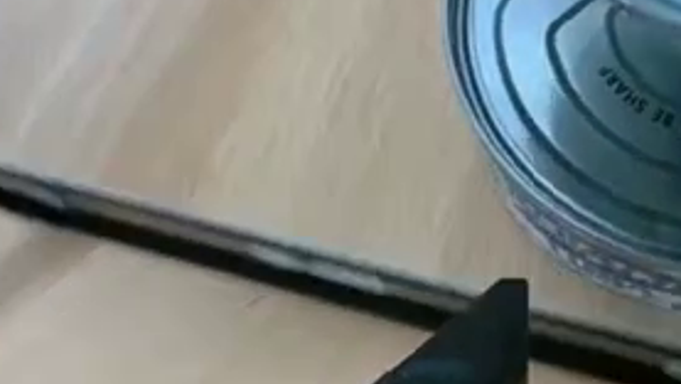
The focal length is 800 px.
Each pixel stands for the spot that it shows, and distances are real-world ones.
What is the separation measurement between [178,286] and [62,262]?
0.031m

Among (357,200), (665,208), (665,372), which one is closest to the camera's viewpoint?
(665,208)

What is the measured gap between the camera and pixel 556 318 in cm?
16.7

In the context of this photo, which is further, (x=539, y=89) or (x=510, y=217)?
(x=510, y=217)

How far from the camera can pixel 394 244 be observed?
184 mm

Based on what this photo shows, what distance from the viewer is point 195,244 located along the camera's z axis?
20.5 cm

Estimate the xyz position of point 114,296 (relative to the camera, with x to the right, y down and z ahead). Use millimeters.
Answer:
(-52, 25, 206)

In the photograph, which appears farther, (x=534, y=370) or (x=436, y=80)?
(x=436, y=80)

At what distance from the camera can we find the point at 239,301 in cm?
19.7

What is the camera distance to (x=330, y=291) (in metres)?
0.191

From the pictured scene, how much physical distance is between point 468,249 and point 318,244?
0.113 ft

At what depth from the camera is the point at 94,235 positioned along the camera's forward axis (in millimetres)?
213

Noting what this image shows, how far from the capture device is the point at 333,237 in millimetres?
188

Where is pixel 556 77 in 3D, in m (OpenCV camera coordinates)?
(0.034, -0.018, 0.122)

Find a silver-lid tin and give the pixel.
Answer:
[674, 193]

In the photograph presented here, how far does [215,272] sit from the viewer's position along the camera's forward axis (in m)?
0.201

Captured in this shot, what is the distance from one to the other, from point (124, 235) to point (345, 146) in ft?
0.195
